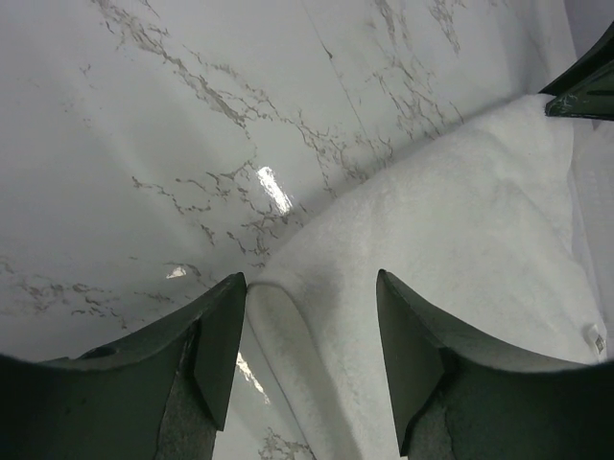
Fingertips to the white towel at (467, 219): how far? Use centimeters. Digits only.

16

